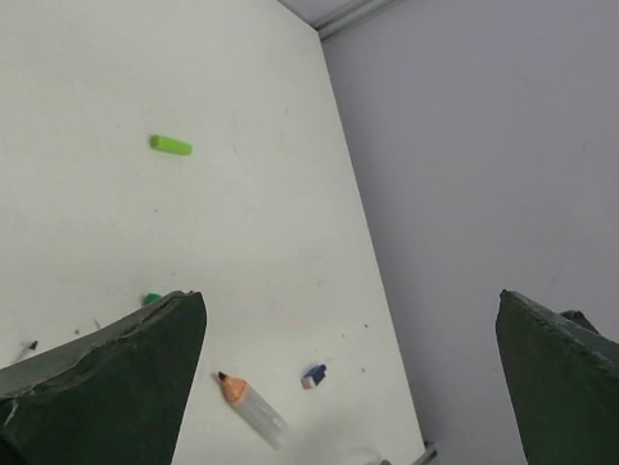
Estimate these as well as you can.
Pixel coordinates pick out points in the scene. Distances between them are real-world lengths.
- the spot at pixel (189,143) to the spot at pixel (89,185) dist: 132 millimetres
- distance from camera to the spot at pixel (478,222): 737 millimetres
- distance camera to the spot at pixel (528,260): 694 millimetres
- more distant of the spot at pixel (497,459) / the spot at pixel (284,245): the spot at pixel (497,459)
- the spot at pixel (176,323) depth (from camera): 131 millimetres
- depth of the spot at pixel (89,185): 393 millimetres
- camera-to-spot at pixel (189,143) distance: 505 millimetres
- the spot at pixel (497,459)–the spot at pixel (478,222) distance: 346 millimetres
